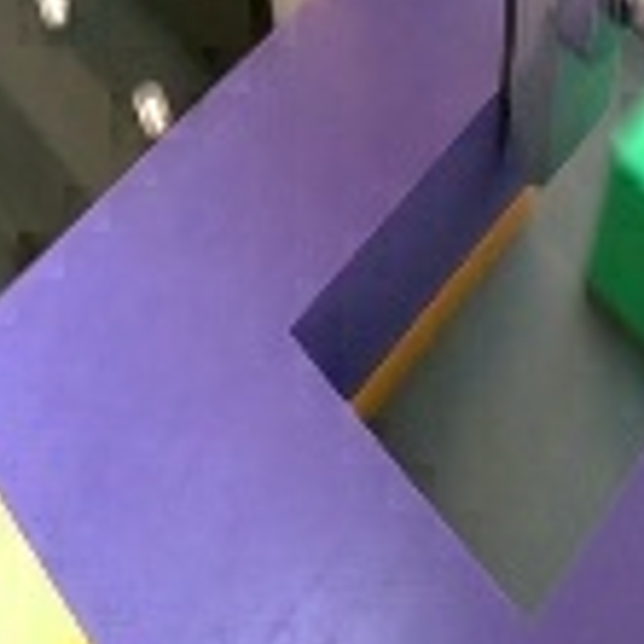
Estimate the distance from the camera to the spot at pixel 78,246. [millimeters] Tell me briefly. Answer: Around 135 millimeters.
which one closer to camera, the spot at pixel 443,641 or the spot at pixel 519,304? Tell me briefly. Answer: Pretty sure it's the spot at pixel 443,641.
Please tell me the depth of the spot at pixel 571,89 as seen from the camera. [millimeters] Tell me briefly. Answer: Estimated at 136 millimeters.
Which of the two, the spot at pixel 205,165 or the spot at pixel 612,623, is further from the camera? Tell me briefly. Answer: The spot at pixel 205,165 sits farther back.
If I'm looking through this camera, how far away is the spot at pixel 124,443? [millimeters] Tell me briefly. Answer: Roughly 122 millimeters from the viewpoint.
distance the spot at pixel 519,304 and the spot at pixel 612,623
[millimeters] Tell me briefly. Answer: Roughly 149 millimeters.
